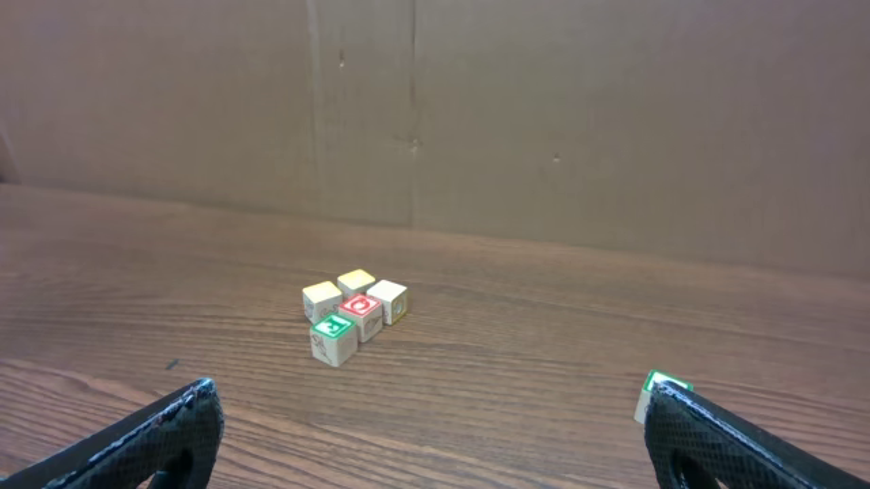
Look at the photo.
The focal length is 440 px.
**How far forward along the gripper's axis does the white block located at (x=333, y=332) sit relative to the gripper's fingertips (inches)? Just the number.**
9.3

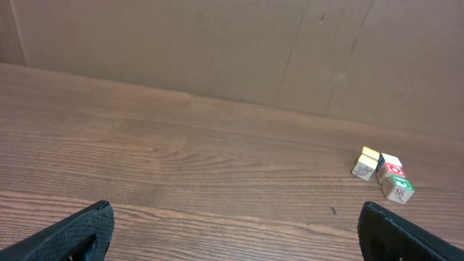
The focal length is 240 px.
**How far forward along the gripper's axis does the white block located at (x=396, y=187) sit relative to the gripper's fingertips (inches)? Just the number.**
9.0

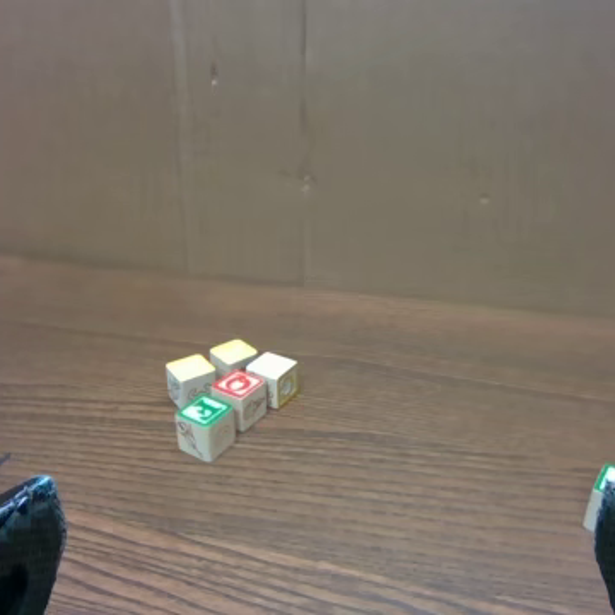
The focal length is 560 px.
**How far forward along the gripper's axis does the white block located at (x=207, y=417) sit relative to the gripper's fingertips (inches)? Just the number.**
9.3

